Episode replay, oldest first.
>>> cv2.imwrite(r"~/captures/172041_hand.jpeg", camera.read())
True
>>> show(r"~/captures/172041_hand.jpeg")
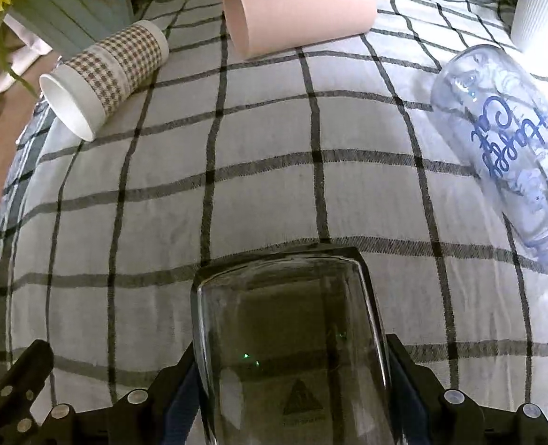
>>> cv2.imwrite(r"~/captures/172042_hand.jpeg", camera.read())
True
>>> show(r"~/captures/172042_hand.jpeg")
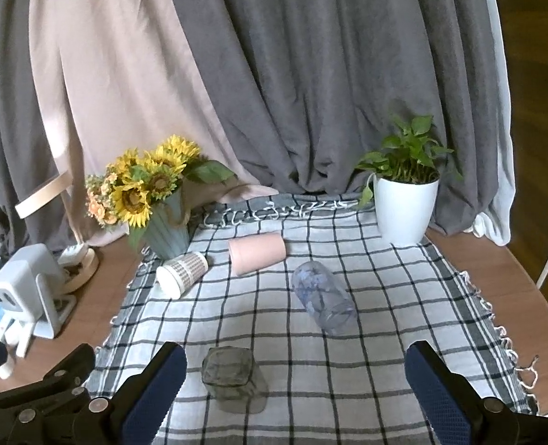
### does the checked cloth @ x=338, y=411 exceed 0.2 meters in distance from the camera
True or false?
true

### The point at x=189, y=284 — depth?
about 0.552 meters

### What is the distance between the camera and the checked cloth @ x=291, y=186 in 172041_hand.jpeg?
about 0.154 meters

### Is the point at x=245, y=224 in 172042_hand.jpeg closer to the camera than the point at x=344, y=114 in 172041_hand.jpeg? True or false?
false

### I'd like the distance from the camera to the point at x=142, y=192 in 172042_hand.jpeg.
about 0.502 meters

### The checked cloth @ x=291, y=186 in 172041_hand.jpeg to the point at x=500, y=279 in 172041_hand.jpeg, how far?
about 0.125 meters

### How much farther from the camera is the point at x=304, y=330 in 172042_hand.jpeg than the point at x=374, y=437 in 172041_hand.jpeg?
0.364 meters

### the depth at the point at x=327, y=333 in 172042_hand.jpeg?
about 0.423 meters

